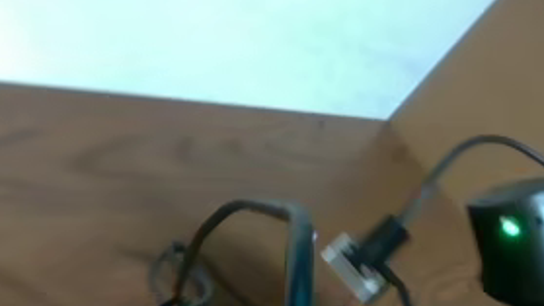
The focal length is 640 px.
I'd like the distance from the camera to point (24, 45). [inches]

23.4 in

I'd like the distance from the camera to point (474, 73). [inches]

42.1 in

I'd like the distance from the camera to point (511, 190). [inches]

14.2 in

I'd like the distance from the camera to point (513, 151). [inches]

40.5 in

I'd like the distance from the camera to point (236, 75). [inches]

32.0 in

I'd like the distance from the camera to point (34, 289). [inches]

18.4 in

